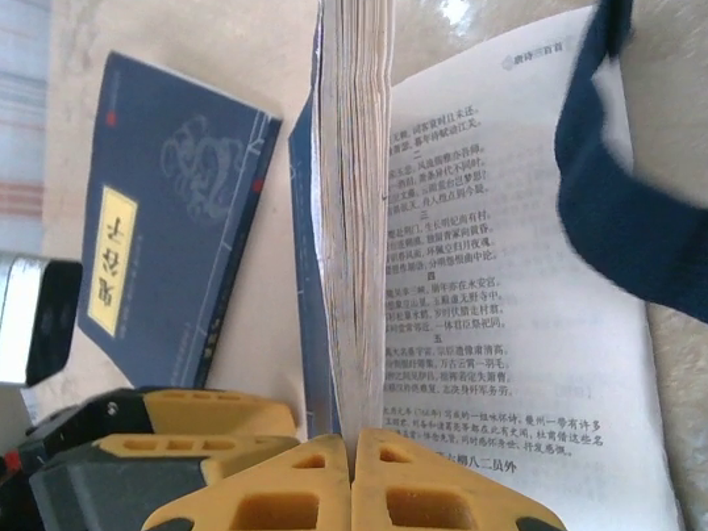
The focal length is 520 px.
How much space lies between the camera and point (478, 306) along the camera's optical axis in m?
0.173

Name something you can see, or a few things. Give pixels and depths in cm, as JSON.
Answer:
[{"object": "open book", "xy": [513, 222], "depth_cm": 16.5}]

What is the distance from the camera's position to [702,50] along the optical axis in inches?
5.15

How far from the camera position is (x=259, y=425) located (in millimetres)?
225

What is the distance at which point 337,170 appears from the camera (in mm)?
92

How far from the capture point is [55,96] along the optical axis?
45.0 cm

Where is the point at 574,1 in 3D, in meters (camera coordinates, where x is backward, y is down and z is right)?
(-0.153, -0.078, 0.065)

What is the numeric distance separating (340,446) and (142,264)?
254 mm

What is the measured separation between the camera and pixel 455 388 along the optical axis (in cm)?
17.9

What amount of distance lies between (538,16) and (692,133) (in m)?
0.059

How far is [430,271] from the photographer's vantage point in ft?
0.610

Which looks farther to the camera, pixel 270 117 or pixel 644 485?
pixel 270 117

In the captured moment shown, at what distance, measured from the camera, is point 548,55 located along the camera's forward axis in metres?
0.158

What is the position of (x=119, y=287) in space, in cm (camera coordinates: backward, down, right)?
(-32.6, 1.4, -14.9)

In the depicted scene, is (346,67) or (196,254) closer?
(346,67)

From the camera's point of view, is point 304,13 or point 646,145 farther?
point 304,13

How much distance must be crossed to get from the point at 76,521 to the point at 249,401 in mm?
91

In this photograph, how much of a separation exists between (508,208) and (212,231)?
154 mm
